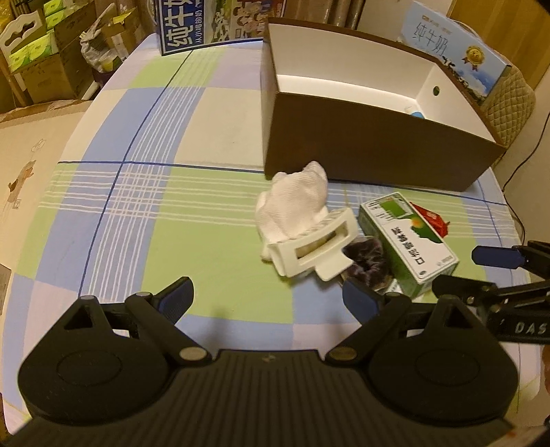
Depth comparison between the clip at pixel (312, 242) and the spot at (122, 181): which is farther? That would be the spot at (122, 181).
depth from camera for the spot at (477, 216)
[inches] Maybe 12.6 inches.
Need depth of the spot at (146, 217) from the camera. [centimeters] I'd estimate 26.0 centimeters.
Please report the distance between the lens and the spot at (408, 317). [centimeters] 8.0 centimeters.
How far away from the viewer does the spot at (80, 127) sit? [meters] Around 0.313 meters.
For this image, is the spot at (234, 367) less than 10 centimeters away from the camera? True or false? True
